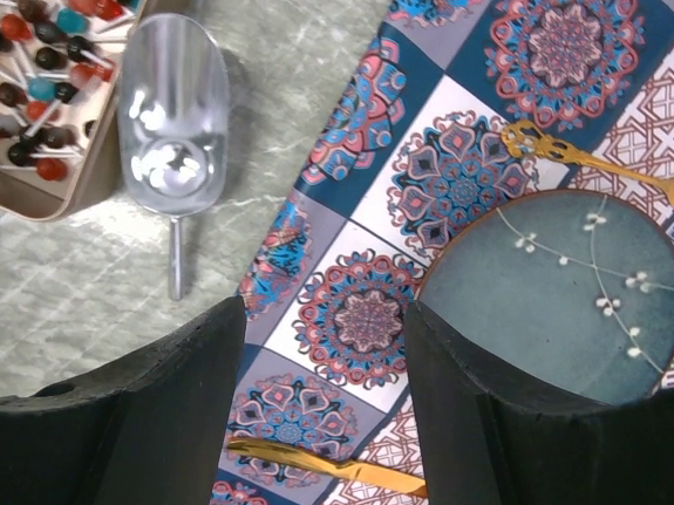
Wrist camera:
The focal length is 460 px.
**So which is further, the gold fork at column 593, row 164 or the spot at column 141, row 374?**
The gold fork at column 593, row 164 is deeper.

**how far is it the patterned mat at column 470, row 45 to the spot at column 292, row 483
Answer in mm.**
Close to 363 mm.

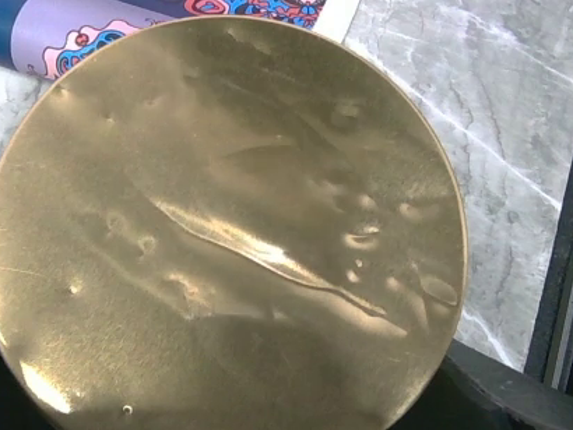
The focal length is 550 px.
**how far is it the round gold tin at column 228, row 240 to the spot at column 322, row 245
Answer in mm.**
Close to 15 mm.

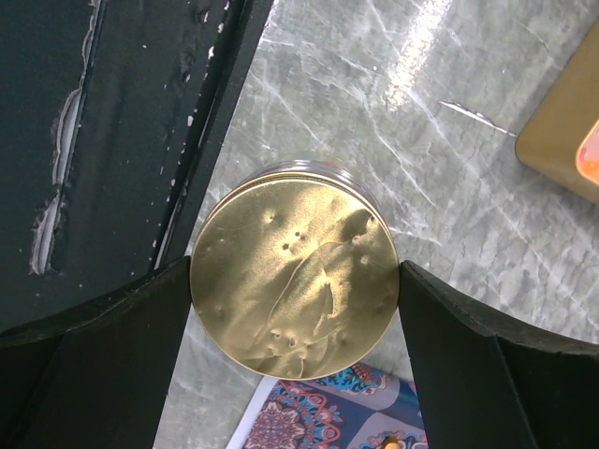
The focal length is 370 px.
**how far is it the spot at column 295, row 281 to the jar at column 281, row 234
Answer in mm.**
Close to 19 mm.

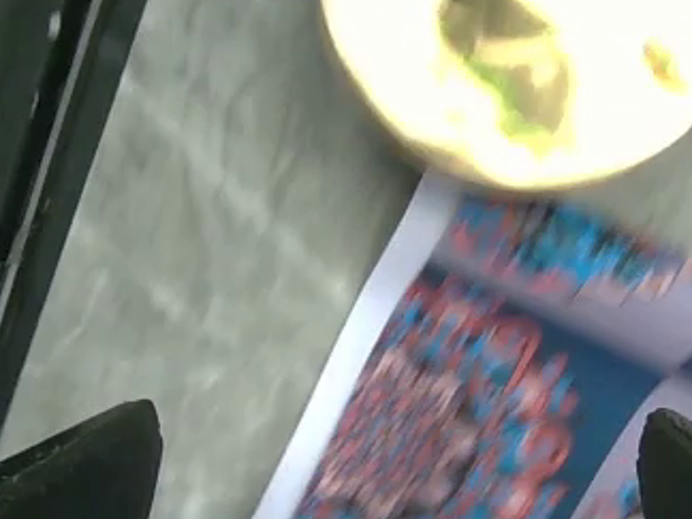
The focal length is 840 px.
**how far is it the spot at column 622, row 509 to the spot at column 150, row 317
Answer in mm.**
Close to 146 mm.

